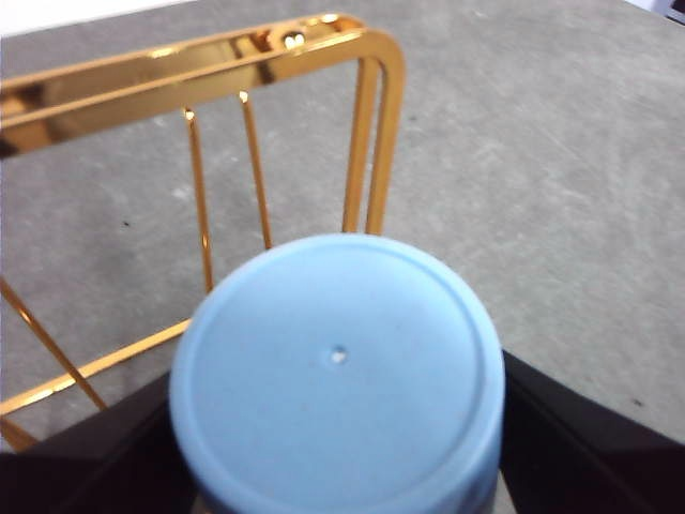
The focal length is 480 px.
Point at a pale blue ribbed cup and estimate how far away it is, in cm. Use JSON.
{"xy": [338, 372], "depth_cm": 8.2}
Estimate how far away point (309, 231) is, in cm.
30.6
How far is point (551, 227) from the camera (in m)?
0.320
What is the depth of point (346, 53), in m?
0.114
